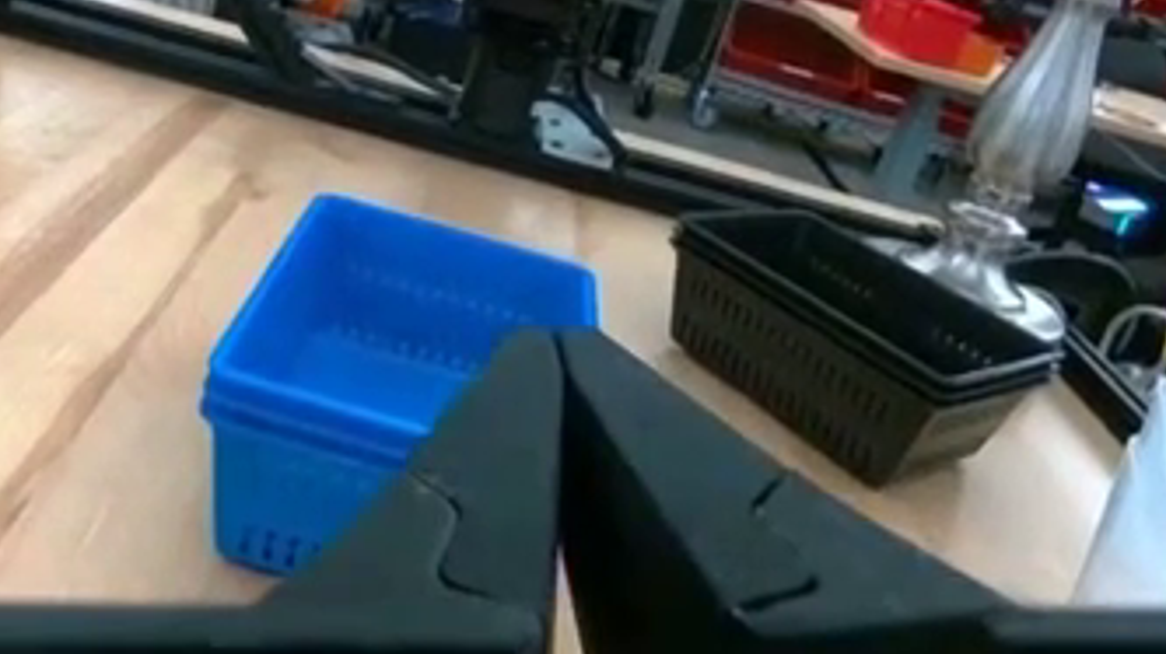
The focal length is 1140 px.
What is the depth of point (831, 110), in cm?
459.2
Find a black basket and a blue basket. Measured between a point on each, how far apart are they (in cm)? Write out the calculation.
Black basket: pixel (891, 368), depth ≈ 46.2 cm
Blue basket: pixel (390, 295), depth ≈ 44.8 cm
Difference in the image plane ≈ 20.6 cm
Depth difference = 46.2 - 44.8 = 1.4 cm
Straight-line distance = √(difference in the image plane² + depth difference²) = √(20.6² + 1.4²) = 20.6 cm
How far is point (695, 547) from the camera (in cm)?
6.4
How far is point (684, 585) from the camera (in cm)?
6.5
